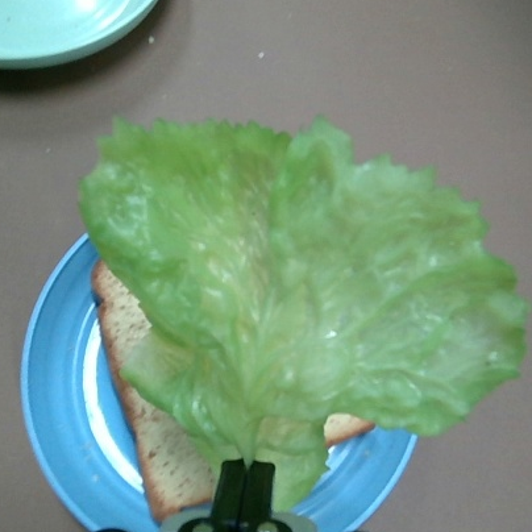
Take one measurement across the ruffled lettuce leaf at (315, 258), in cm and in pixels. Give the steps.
Physical size ~ 10.5 cm
Opposite edges: (138, 346), (454, 190)
Apparent size = sqrt((454 - 138)**2 + (346 - 190)**2) = 352 px
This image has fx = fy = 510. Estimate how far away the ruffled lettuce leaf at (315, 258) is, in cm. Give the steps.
Distance from the camera = focal length * physical size / apparent size = 510 * 10.5 / 352 = 15.2 cm
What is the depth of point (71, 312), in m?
0.25
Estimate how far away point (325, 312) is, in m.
0.14
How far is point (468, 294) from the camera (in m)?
0.14
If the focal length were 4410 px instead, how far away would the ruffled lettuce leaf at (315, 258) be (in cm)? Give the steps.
Distance from the camera = focal length * physical size / apparent size = 4410 * 10.5 / 352 = 131.5 cm
